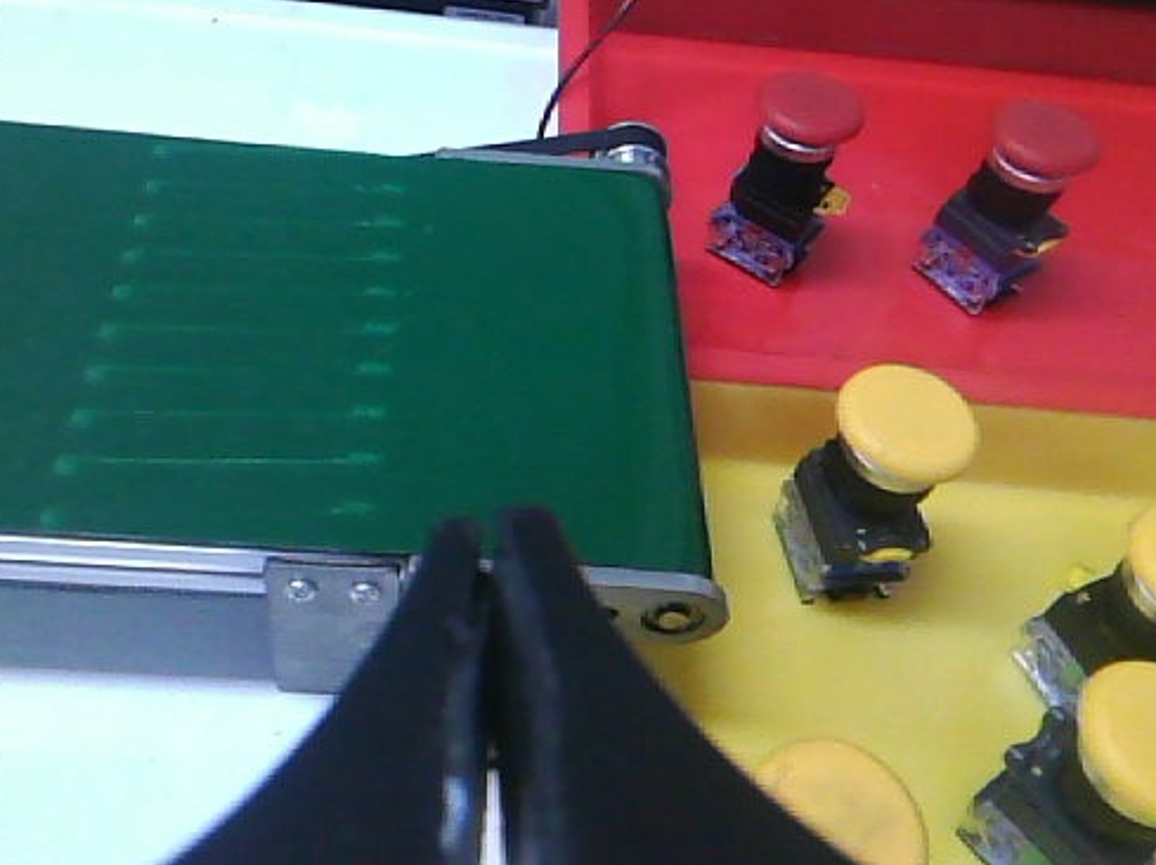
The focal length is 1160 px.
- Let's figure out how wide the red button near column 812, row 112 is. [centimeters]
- Maybe 3.4 centimeters.
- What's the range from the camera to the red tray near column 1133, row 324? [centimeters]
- Roughly 45.2 centimeters from the viewpoint.
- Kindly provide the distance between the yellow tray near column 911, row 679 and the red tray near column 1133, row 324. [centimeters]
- Roughly 19.2 centimeters in a straight line.
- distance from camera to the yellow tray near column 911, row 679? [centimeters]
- The depth is 34.6 centimeters.
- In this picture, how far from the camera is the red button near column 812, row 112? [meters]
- 0.403 meters or so.
